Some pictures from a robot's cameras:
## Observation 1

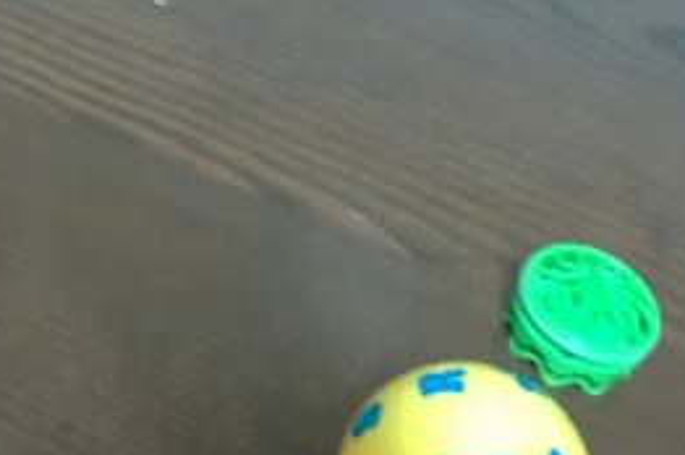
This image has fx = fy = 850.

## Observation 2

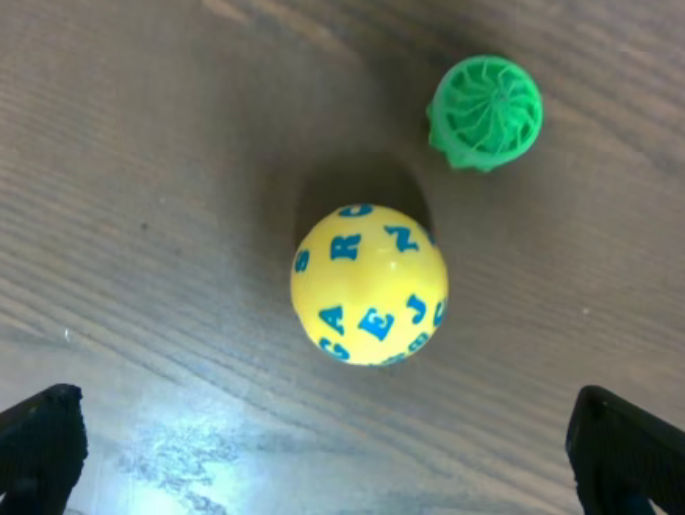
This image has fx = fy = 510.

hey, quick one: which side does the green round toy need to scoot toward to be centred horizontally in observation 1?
left
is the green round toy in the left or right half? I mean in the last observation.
right
